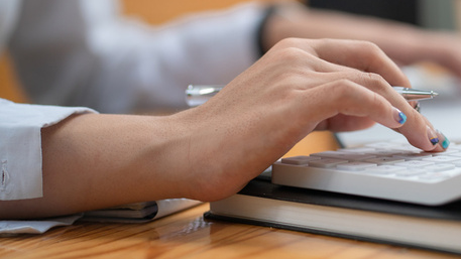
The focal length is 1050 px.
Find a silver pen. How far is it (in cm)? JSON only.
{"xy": [212, 91], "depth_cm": 51.5}
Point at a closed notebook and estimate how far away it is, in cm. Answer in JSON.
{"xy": [451, 220], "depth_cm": 41.6}
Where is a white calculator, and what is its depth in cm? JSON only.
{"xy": [442, 167], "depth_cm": 45.3}
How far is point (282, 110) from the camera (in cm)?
46.2
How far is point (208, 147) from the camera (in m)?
0.463
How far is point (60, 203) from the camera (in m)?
0.480
